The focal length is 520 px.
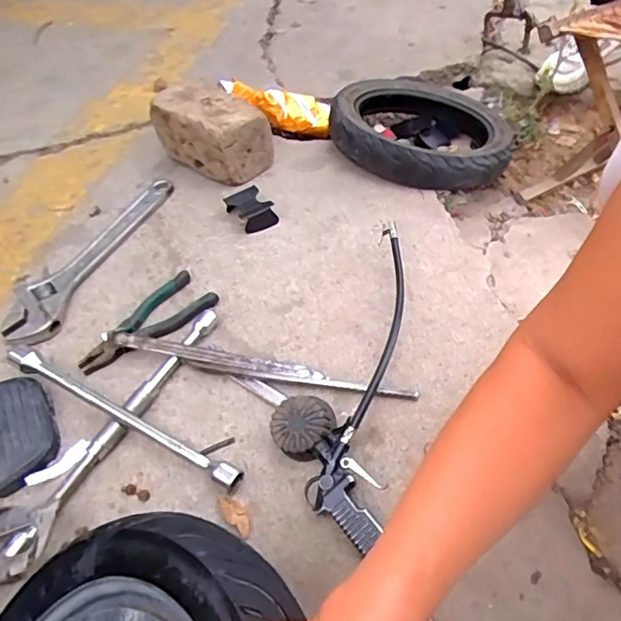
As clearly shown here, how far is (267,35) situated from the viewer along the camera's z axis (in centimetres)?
127.5

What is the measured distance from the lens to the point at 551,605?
468 millimetres

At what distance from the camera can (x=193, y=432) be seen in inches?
24.91

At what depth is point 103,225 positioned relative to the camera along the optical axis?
0.856 meters

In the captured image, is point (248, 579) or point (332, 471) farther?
point (332, 471)

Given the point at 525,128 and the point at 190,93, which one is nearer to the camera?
the point at 190,93

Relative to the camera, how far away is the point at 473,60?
1.215 meters

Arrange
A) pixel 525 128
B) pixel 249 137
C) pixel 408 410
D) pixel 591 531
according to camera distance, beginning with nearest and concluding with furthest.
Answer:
pixel 591 531
pixel 408 410
pixel 249 137
pixel 525 128

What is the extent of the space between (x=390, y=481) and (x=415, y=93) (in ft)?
2.678

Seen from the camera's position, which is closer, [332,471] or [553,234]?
[332,471]

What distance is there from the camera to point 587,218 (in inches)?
36.41

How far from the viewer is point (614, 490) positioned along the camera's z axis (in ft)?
1.763

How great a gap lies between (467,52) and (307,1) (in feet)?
1.563

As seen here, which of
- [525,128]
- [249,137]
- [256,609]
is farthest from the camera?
[525,128]

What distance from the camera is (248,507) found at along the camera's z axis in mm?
570

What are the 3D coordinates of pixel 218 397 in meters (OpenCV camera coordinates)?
(-0.114, 0.111, 0.658)

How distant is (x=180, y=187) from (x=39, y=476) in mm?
512

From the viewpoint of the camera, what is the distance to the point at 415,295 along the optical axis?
2.425ft

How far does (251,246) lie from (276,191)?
132mm

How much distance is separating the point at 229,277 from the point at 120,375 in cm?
20.4

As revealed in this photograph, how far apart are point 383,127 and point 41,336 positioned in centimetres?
78.0

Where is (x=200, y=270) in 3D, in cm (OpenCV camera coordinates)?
(-16.2, -5.9, 79.3)

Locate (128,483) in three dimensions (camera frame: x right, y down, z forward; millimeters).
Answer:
(-206, 198, 602)
